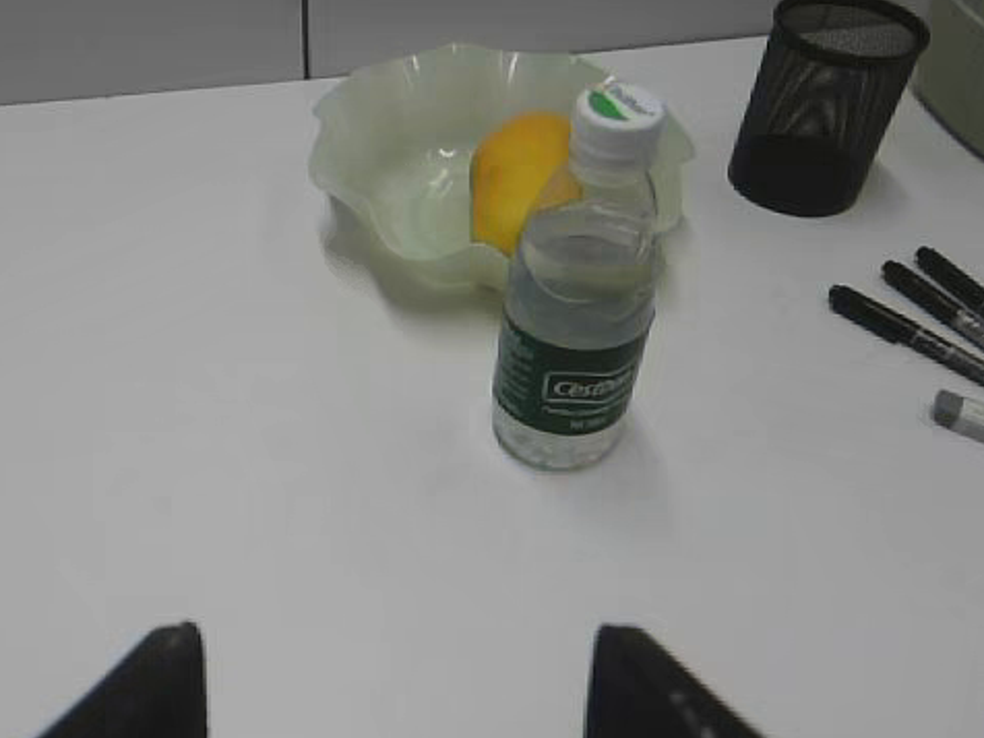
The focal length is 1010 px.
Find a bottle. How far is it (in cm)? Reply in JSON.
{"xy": [579, 306], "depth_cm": 39.2}
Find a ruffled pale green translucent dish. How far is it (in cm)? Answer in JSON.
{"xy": [404, 123], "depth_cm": 61.5}
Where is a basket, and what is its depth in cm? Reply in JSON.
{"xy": [974, 75], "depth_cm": 62.7}
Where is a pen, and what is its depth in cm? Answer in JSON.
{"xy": [850, 302], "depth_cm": 53.5}
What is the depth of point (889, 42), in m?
0.575
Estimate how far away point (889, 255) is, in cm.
57.6
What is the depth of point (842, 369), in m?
0.511
